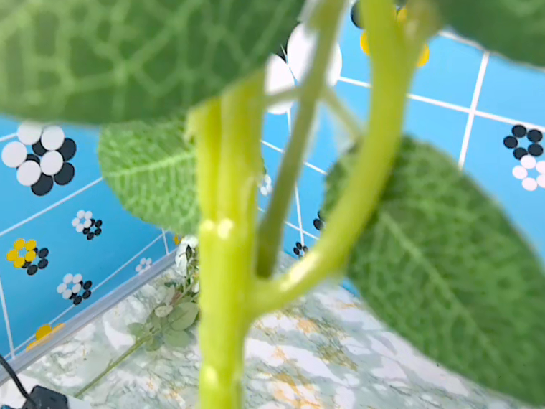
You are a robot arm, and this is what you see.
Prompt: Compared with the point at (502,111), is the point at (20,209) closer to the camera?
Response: No.

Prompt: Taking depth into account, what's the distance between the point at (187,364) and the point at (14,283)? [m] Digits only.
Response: 0.299

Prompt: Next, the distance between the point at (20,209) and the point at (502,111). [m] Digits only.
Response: 0.636

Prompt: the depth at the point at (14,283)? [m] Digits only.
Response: 0.708

